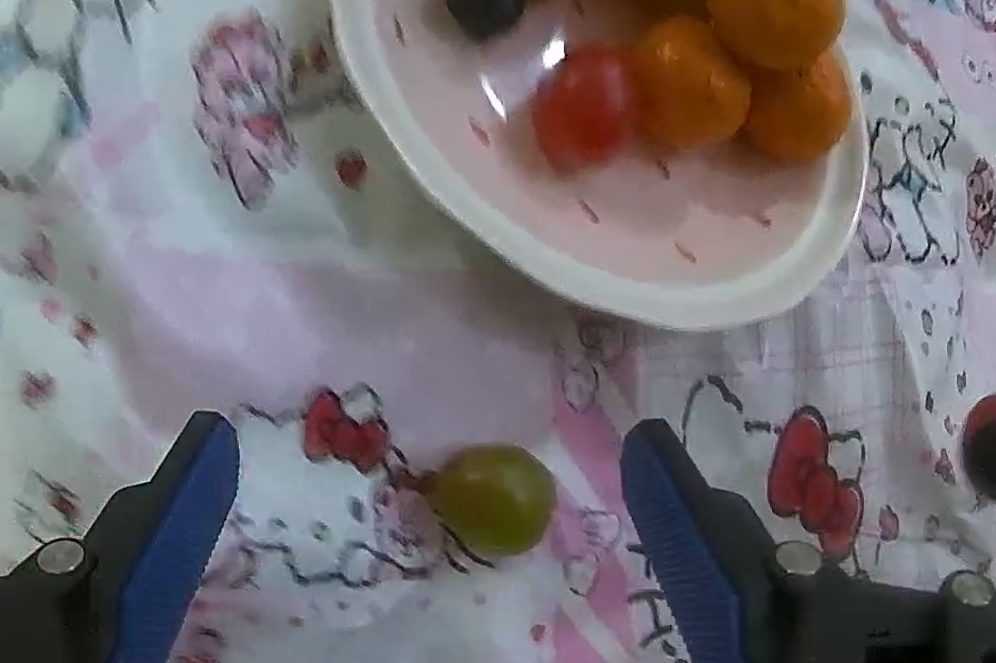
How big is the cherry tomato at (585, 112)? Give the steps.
Actual size ≈ 3.3 cm
Opposite edges: (567, 54), (601, 163)
Size in pixels = √((601 - 567)² + (163 - 54)²) = 114 px
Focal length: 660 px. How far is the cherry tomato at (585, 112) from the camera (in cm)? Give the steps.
Depth = focal length · actual size / size in pixels = 660 · 3.3 / 114 = 19.1 cm
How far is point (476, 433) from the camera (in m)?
0.172
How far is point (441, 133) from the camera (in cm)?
17.5
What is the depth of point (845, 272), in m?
0.199
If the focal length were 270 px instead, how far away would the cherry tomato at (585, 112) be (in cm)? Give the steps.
Depth = focal length · actual size / size in pixels = 270 · 3.3 / 114 = 7.8 cm
